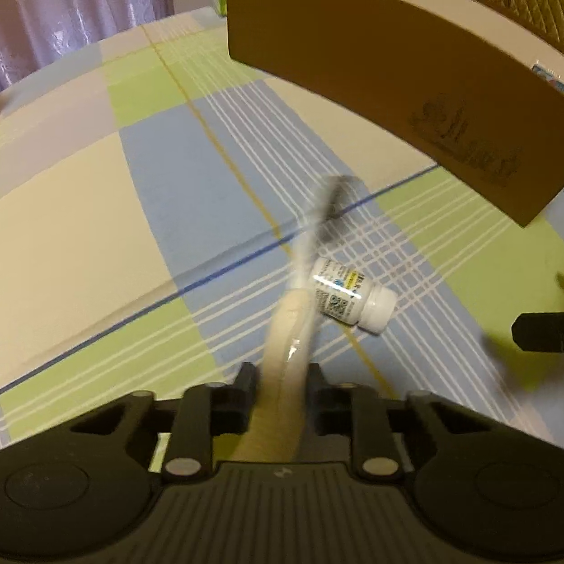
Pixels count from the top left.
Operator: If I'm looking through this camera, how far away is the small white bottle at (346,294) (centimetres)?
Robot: 16.8 cm.
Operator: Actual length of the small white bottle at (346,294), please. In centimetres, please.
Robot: 4.3 cm.
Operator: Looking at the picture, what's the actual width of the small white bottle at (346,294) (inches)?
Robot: 1.1 in.
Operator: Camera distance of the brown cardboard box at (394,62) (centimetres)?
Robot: 20.3 cm.
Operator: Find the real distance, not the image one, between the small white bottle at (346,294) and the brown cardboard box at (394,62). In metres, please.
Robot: 0.187 m.
